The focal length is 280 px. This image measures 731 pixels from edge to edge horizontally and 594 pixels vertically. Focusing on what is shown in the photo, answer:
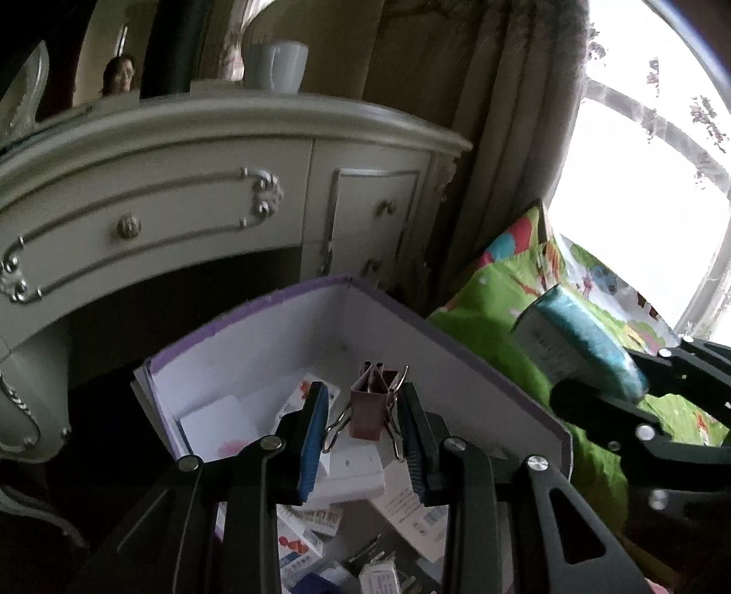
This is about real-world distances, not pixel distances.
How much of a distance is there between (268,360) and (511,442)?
27.5 cm

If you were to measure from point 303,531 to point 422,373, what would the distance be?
0.657 feet

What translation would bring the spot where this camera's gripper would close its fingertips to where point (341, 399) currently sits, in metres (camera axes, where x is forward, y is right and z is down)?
(0.187, -0.023, 0.063)

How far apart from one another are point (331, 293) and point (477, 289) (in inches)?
6.53

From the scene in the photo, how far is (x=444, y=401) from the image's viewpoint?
0.951 ft

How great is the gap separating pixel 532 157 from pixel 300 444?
0.618 metres

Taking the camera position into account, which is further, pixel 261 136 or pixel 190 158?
pixel 261 136

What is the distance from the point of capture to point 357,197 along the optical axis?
0.380m

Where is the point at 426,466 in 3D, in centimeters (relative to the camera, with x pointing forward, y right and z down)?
(7.4, 2.0, 4.5)

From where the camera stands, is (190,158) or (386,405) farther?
(190,158)

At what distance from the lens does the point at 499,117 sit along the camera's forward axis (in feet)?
1.366

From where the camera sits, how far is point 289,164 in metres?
0.292

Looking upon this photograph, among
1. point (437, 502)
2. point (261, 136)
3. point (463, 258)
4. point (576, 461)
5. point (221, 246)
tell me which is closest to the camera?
point (437, 502)

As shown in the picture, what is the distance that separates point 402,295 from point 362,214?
0.932 feet

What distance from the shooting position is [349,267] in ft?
1.502

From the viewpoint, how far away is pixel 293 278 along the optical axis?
41.3cm

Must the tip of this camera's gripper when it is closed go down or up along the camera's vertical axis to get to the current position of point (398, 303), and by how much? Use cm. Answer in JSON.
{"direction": "up", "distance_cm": 4.7}

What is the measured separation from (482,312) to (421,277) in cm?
38.1

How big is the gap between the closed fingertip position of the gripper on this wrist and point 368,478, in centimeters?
12.4

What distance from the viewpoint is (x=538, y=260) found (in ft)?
1.372

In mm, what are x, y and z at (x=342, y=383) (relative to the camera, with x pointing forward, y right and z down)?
(336, -23, 82)

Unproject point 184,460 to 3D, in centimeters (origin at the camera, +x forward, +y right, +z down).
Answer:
(6.6, -5.4, 4.4)

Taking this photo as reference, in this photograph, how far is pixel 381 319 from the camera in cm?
31.0

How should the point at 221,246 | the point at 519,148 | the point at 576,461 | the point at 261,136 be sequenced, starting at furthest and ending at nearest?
the point at 519,148, the point at 221,246, the point at 261,136, the point at 576,461

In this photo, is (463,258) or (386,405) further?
(463,258)

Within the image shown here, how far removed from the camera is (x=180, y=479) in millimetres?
57

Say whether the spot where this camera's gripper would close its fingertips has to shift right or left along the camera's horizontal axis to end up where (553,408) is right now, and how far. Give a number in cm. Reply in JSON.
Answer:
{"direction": "right", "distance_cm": 8.4}
